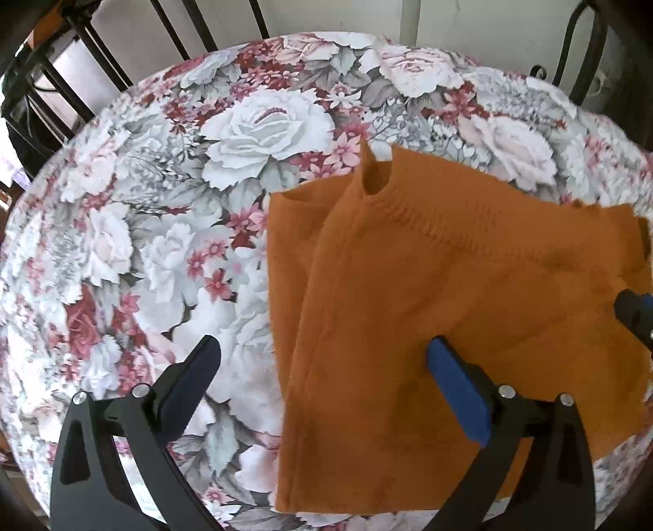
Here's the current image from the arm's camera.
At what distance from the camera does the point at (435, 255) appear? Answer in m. 0.114 m
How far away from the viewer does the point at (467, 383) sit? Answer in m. 0.074 m
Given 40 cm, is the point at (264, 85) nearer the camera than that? Yep
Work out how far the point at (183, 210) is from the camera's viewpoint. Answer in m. 0.169 m
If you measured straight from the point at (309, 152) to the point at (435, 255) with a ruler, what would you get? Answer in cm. 12.3 cm
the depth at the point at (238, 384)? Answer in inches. 5.0 in
